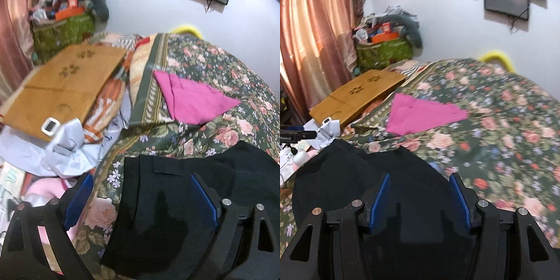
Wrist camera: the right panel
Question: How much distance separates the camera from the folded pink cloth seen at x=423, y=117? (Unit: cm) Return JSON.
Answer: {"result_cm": 44.4}

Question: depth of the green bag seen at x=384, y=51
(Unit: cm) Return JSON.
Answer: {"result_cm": 119.6}

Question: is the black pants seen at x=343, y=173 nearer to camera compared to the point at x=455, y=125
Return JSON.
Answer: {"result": true}

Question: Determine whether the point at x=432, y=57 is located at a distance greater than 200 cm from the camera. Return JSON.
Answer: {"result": false}

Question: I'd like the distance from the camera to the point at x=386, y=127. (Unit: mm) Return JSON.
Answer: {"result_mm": 437}

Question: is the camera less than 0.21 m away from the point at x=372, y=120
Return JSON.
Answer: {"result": false}

